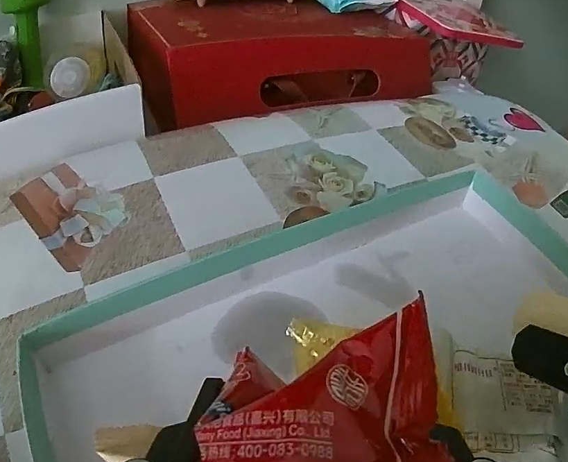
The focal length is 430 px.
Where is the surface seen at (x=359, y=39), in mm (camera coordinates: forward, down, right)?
(449, -222, 83)

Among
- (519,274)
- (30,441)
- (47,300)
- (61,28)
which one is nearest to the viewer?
(30,441)

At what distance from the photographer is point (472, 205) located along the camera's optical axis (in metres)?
0.281

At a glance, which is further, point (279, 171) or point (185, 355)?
point (279, 171)

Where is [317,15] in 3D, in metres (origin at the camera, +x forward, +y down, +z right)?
(0.501, -0.280, 0.040)

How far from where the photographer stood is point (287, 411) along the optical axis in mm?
78

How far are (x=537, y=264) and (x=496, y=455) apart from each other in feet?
0.490

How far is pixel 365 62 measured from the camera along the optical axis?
1.522ft

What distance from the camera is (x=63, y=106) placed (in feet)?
0.951

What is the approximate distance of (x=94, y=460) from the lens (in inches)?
5.80

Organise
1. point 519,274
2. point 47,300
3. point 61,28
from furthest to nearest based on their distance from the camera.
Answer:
point 61,28 > point 519,274 > point 47,300

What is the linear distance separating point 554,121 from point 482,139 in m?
1.197

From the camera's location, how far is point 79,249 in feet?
0.751

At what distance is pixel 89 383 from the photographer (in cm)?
17.3

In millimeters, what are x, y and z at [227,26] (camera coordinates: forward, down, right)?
(428, -226, -63)

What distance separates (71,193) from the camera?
256mm

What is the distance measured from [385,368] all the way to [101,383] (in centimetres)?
14.2

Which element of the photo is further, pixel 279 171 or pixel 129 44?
pixel 129 44

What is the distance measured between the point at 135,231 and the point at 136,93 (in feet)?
0.447

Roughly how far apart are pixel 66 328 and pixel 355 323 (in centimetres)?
14.0

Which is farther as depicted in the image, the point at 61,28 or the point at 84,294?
the point at 61,28

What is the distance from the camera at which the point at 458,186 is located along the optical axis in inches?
10.82

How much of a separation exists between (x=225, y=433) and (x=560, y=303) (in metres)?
0.143
